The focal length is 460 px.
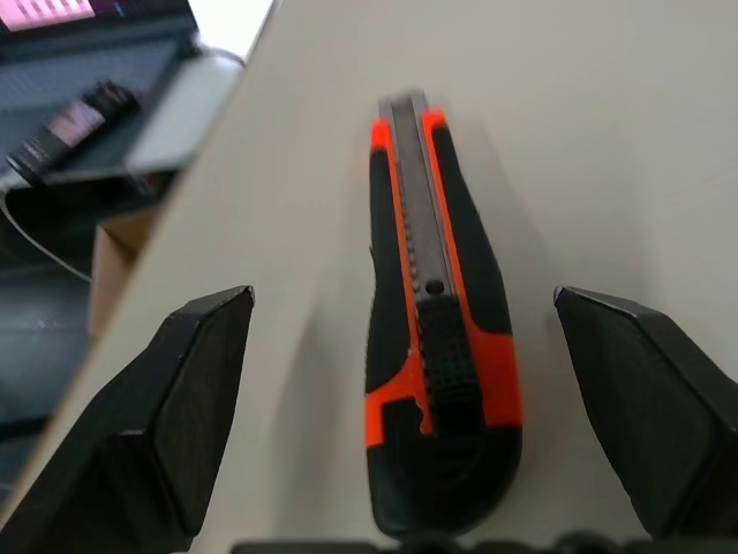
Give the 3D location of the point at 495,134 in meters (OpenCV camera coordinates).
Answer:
(0.046, -0.053, 0.167)

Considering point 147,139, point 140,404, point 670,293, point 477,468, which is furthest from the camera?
point 147,139

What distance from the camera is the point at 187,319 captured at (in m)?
0.08

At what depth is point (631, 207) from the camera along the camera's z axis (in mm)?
137

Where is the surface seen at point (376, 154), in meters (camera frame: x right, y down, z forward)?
(0.002, -0.038, 0.140)

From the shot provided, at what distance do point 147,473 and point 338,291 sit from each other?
0.08 meters

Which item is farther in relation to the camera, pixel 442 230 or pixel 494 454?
pixel 442 230

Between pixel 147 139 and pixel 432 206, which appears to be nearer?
pixel 432 206

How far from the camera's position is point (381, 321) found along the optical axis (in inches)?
4.21

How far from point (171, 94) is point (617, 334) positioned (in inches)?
20.75

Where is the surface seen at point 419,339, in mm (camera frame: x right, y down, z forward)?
(11, 14, 104)

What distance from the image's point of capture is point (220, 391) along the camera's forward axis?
8.0 centimetres

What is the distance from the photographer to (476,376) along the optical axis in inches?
3.80

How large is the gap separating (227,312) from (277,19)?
23.4 cm

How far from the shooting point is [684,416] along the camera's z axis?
6.2 cm

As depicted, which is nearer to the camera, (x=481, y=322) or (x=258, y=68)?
(x=481, y=322)

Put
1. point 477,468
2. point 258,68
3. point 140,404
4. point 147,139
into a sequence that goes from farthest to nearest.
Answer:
point 147,139
point 258,68
point 477,468
point 140,404

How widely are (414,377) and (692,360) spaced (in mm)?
52

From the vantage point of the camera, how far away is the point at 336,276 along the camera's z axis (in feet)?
0.46

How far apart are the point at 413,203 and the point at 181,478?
0.09 metres

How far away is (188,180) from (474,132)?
0.12 m

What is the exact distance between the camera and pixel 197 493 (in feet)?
0.23

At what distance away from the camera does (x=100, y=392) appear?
2.49 inches
